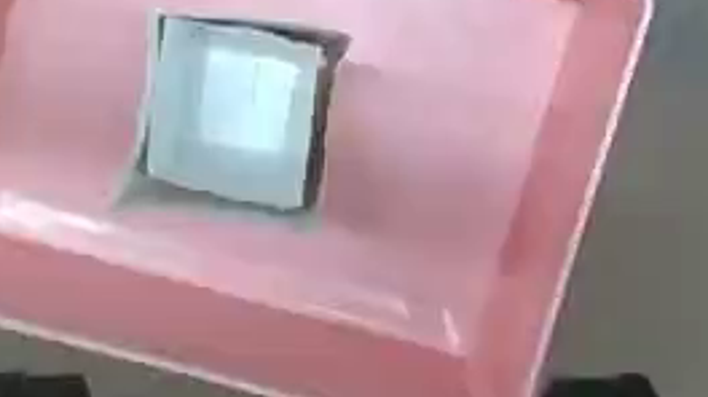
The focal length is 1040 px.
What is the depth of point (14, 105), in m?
0.571
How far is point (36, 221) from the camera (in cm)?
57.7
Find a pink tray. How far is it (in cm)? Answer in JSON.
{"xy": [516, 146], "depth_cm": 58.7}
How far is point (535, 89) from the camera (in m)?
0.585
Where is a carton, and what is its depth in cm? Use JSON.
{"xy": [240, 111], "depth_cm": 43.6}
